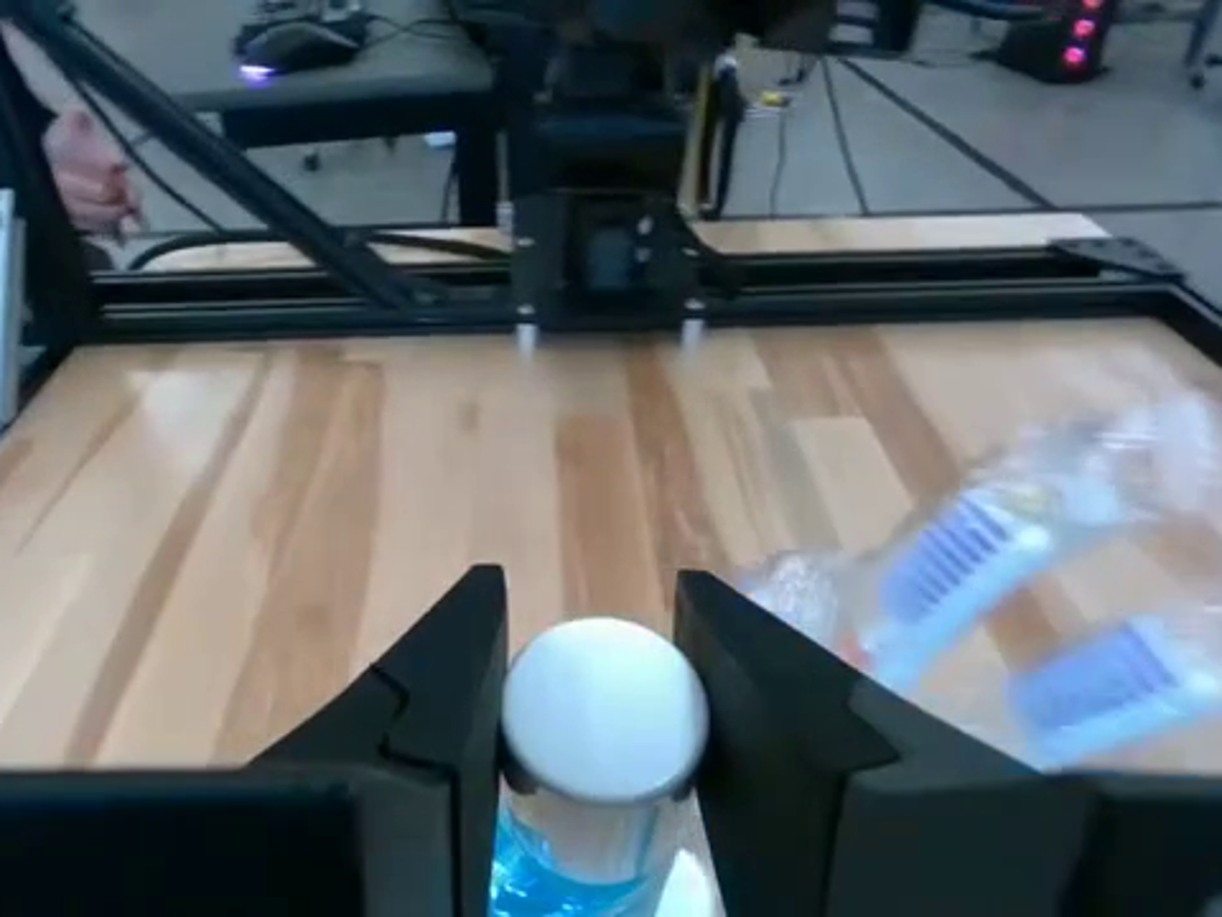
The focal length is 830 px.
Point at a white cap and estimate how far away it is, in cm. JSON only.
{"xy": [604, 711], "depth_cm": 8.4}
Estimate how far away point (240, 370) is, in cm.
51.2
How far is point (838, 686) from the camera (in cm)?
7.2
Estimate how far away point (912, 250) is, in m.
0.580
